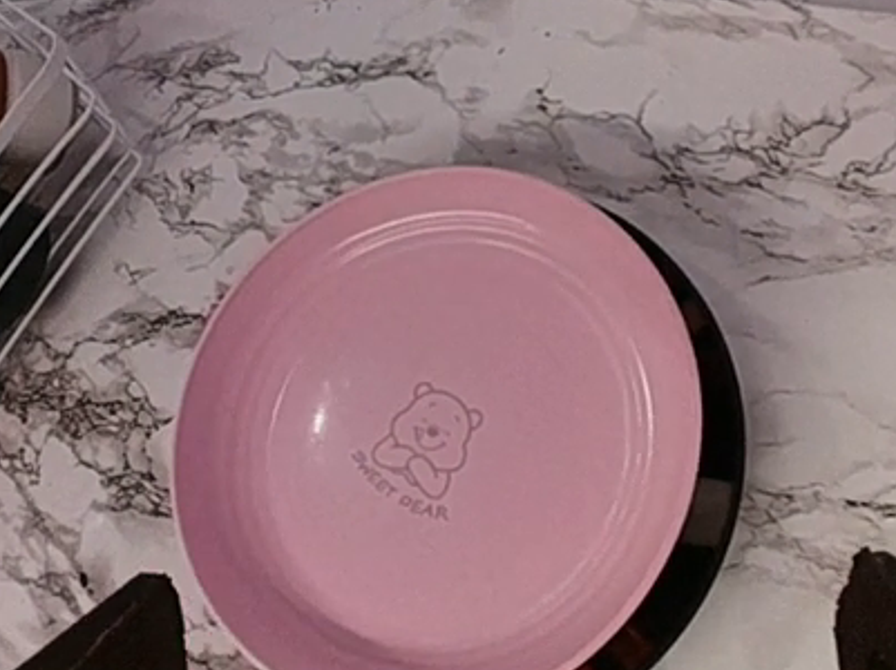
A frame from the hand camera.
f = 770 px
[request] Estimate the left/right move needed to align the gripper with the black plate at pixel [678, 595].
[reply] 5.6 centimeters to the right.
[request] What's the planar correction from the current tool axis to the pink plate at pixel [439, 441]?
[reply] 2.3 centimeters to the left, 9.8 centimeters down.
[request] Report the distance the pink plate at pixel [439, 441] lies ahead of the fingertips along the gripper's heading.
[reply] 14.6 centimeters.
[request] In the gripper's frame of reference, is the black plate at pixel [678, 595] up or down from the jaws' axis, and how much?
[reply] 11.9 centimeters down.
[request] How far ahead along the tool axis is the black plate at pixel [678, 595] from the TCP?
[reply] 9.0 centimeters.
